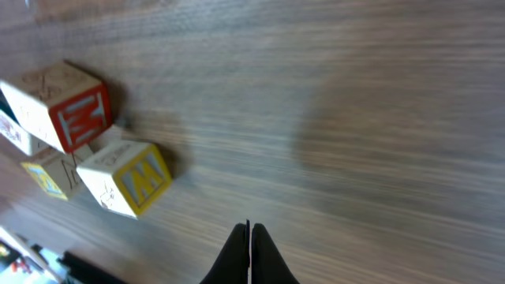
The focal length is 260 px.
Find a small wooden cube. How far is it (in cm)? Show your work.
Location: (51, 166)
Opposite edges: (39, 184), (91, 151)
Apparent span = sqrt((91 - 39)^2 + (184 - 151)^2) = 62 px
Actual span ≈ 3.9 cm
Depth = focal length * actual span / apparent span = 260 * 3.9 / 62 = 16.4 cm
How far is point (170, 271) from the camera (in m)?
0.260
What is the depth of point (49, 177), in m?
0.158
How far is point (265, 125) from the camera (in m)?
0.101
